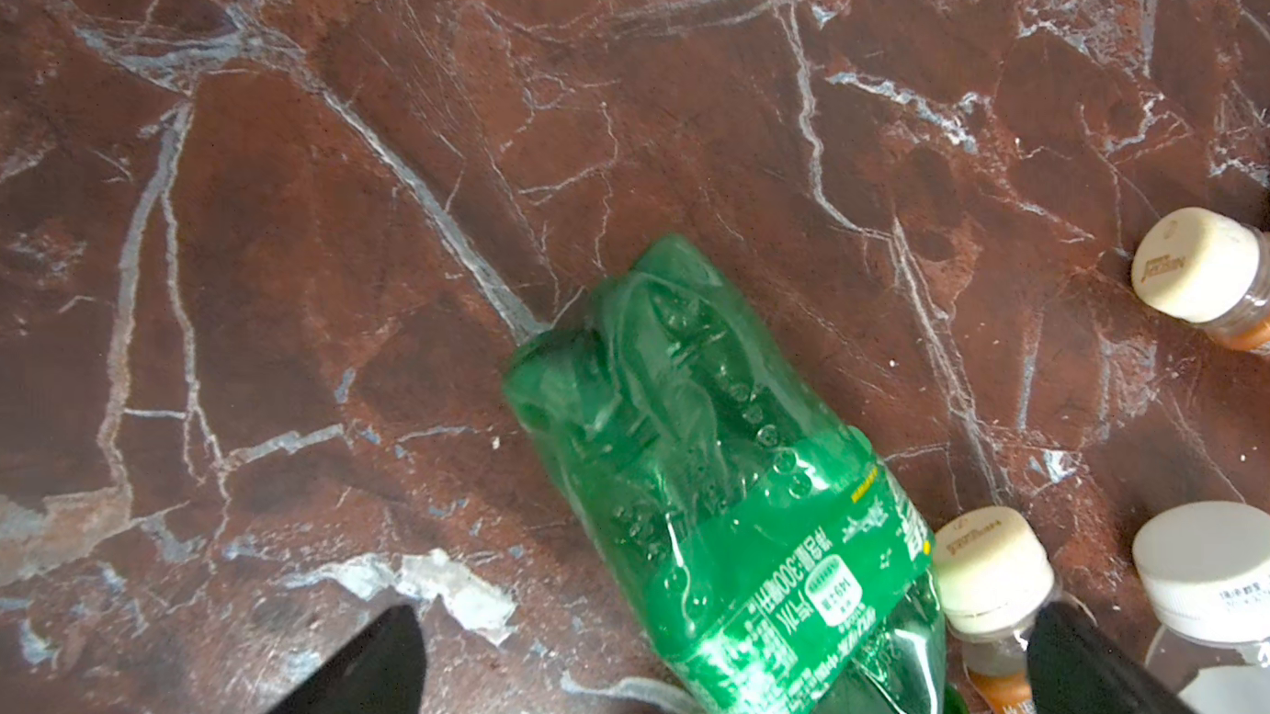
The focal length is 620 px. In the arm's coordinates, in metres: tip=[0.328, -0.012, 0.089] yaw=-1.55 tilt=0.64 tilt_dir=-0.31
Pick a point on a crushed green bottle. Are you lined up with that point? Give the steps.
Crushed green bottle: at (708, 467)
Going straight down, the gripper lands at: (677, 571)
Gap right in the picture ≈ 0.006 m
Gap up in the picture ≈ 0.021 m
Picture right, in the arm's axes = (cos(yaw), sin(yaw)) = (cos(-1.55), sin(-1.55)) = (0.021, -1.000)
Picture up, in the arm's axes = (-sin(yaw), cos(yaw)) = (1.000, 0.021)
Move = gap right × picture right + gap up × picture up = 0.006 × (0.021, -1.000) + 0.021 × (1.000, 0.021) = (0.021, -0.006) m
Goal = tip + move = (0.328, -0.012) + (0.021, -0.006) = (0.349, -0.018) m
Length of the move = √(0.021² + (-0.006)²) = 0.022 m
Lined up (within 0.02 m)? 0.022 ≥ 0.02, so no
